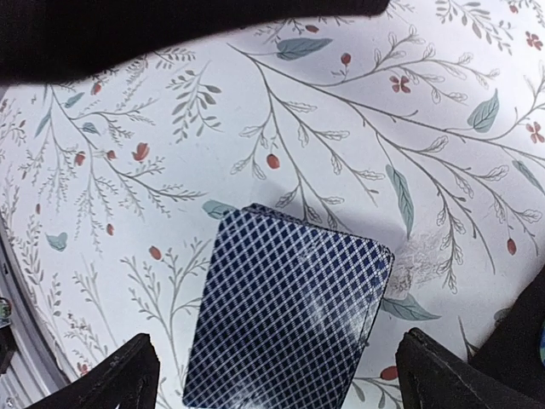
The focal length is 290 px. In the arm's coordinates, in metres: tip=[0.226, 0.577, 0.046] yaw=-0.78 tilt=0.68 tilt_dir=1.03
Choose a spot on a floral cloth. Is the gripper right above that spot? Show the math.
Floral cloth: at (390, 127)
Where the gripper would land: (279, 349)
Offset right in the picture ≈ 0.054 m
Offset up in the picture ≈ 0.094 m
Picture right, in the arm's axes = (cos(yaw), sin(yaw)) = (cos(-0.78), sin(-0.78)) = (0.711, -0.703)
Picture up, in the arm's axes = (-sin(yaw), cos(yaw)) = (0.703, 0.711)
Move = offset right * picture right + offset up * picture up = 0.054 * (0.711, -0.703) + 0.094 * (0.703, 0.711) = (0.104, 0.029) m
Target = tip + move = (0.226, 0.577) + (0.104, 0.029) = (0.330, 0.606) m
Distance to move = sqrt(0.104^2 + 0.029^2) = 0.108 m
Lined up (within 0.02 m)? 0.108 >= 0.02, so no
